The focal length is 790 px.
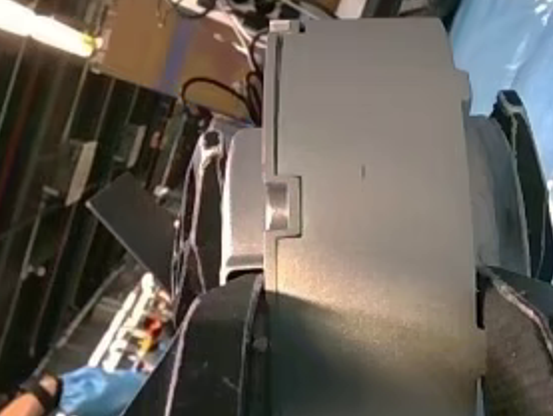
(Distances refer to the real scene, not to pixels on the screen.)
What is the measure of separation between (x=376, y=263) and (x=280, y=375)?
18mm

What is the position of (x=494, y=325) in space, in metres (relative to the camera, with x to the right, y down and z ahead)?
(0.025, 0.013, 0.090)

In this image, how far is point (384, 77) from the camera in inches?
4.11

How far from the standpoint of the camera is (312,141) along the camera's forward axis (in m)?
0.10

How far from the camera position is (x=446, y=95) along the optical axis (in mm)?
101

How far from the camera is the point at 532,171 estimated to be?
120 millimetres

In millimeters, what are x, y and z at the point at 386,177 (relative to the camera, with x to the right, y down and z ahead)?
(13, -4, 96)

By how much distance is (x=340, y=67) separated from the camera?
10.7 centimetres

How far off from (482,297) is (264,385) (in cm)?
3.2

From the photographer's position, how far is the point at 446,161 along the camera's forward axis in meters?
0.10

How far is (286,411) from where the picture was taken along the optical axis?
9.6cm

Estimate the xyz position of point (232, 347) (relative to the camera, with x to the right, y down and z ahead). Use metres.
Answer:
(-0.004, 0.014, 0.077)

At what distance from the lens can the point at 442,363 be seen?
0.09 meters

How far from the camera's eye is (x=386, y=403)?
0.10 metres

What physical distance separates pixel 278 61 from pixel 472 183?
3.2 cm
